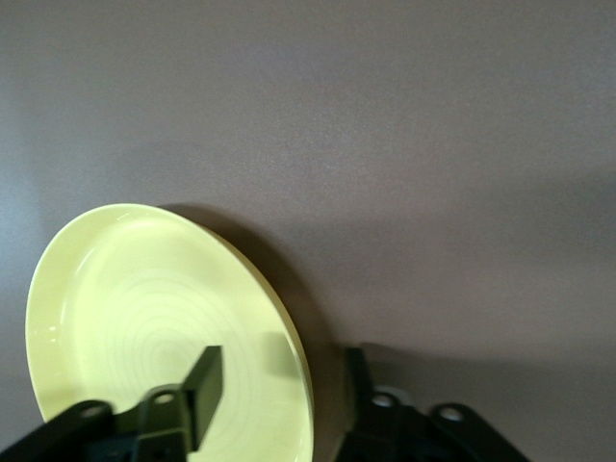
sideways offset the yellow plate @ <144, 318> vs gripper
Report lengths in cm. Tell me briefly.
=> 7.5 centimeters to the left or so.
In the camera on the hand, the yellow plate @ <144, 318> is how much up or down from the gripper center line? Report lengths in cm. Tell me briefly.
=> Target offset 1.2 centimeters up.
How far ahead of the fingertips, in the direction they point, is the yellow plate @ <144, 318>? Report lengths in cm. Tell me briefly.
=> Roughly 3.2 centimeters ahead of the tips.
